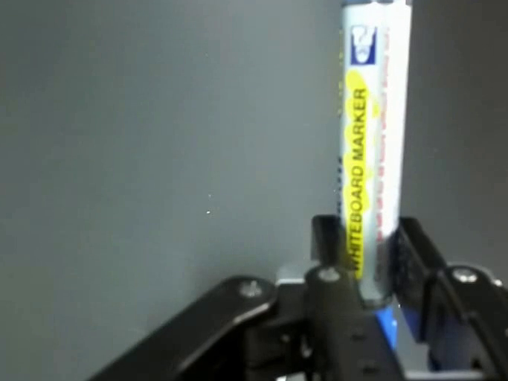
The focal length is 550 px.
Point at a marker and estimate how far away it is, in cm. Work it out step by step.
Pixel: (375, 15)
Edges: (340, 140), (402, 142)
Apparent size = sqrt((402 - 340)^2 + (142 - 140)^2) = 62 px
True size: about 1.7 cm
Depth = focal length * true size / apparent size = 550 * 1.7 / 62 = 15.1 cm
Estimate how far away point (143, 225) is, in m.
0.433
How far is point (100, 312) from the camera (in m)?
0.434
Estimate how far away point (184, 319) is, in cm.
11.0
